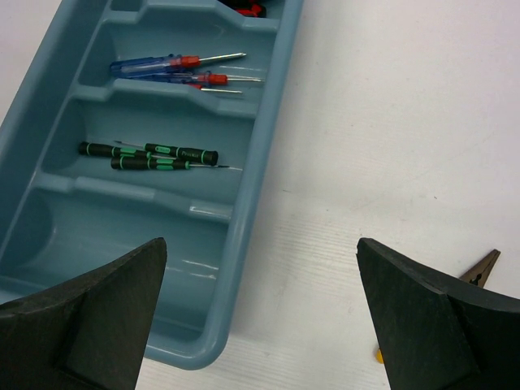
To get the tray seen at (75, 213) centred in the shot as soon as possible, should the camera turn left or right?
Options: left | right
Answer: left
Which side of the frame, left or right, holds the tray seen at (75, 213)?
Options: right | left
Answer: left
